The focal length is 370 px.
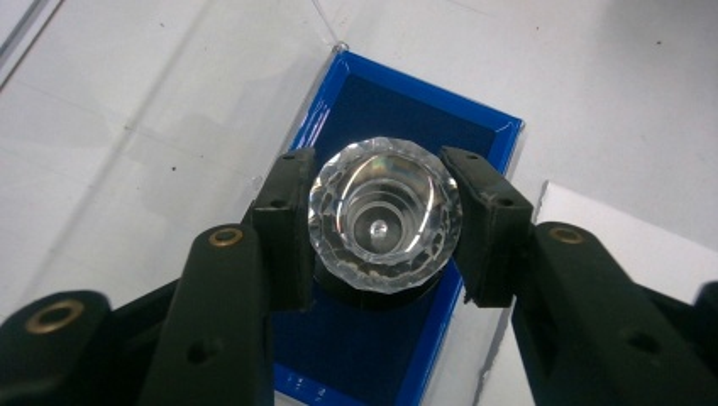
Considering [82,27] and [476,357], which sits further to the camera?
[82,27]

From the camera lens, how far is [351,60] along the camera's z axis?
0.153m

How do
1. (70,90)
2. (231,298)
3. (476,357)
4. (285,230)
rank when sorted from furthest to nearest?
(70,90) > (476,357) > (285,230) > (231,298)

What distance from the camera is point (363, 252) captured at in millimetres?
91

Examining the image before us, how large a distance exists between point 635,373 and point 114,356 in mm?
79

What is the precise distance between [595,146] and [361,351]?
13.6 centimetres

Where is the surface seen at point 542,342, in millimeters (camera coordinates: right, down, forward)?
(36, 27, 71)

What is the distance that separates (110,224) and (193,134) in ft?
0.170

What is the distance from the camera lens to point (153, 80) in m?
0.169

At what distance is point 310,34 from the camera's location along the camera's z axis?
17.4cm

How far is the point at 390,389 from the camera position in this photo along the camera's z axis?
0.130m

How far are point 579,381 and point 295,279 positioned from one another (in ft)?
0.188

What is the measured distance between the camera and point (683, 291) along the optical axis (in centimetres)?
15.2

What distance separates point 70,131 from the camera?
0.164m

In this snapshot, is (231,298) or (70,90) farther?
(70,90)

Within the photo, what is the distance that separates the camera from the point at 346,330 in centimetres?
13.4

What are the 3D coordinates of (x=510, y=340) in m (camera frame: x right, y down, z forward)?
(0.062, 0.056, 0.147)

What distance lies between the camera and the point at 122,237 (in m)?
0.154

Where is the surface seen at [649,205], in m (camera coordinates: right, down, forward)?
(0.128, 0.001, 0.159)

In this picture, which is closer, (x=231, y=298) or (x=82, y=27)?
(x=231, y=298)

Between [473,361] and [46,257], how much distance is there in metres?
0.181

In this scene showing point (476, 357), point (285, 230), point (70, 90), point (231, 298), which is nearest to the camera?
point (231, 298)

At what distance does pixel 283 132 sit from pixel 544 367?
133mm
